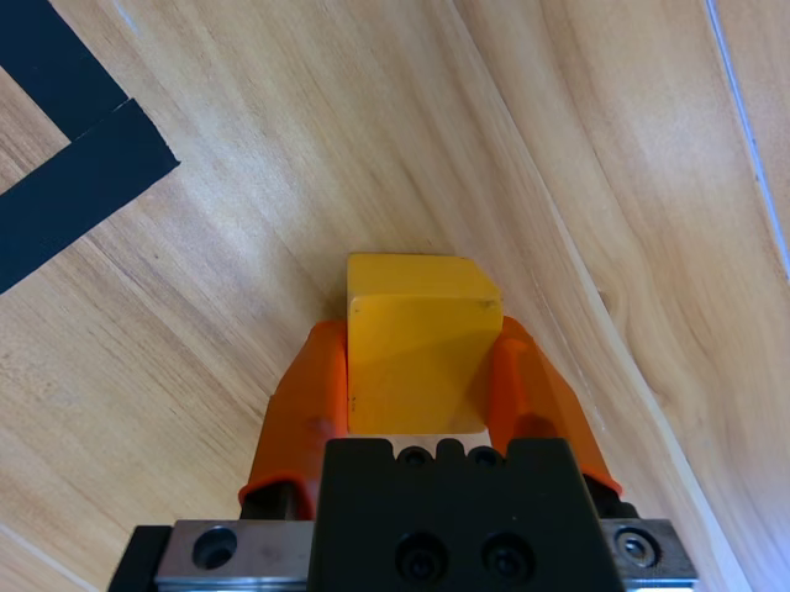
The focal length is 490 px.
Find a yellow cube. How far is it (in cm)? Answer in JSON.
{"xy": [424, 311], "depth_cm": 12.2}
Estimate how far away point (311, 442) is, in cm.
9.6
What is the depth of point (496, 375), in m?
0.126
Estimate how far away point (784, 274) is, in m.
0.180
